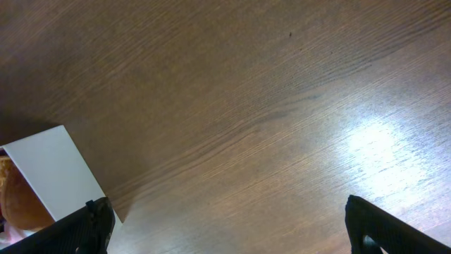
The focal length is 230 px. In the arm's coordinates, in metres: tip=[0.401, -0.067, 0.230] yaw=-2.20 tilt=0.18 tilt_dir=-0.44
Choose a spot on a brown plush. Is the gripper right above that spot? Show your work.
Brown plush: pixel (24, 211)
Where the gripper would land: (230, 109)
Gap right in the picture ≈ -0.274 m
Gap up in the picture ≈ -0.130 m
Picture right, in the arm's axes = (cos(yaw), sin(yaw)) = (cos(-2.20), sin(-2.20)) = (-0.589, -0.808)
Picture up, in the arm's axes = (-sin(yaw), cos(yaw)) = (0.808, -0.589)
Move = gap right × picture right + gap up × picture up = -0.274 × (-0.589, -0.808) + (-0.130) × (0.808, -0.589) = (0.056, 0.298) m
Target = tip + move = (0.401, -0.067) + (0.056, 0.298) = (0.457, 0.231) m
Length of the move = √(0.056² + 0.298²) = 0.303 m
Lined up (within 0.02 m)? 0.303 ≥ 0.02, so no
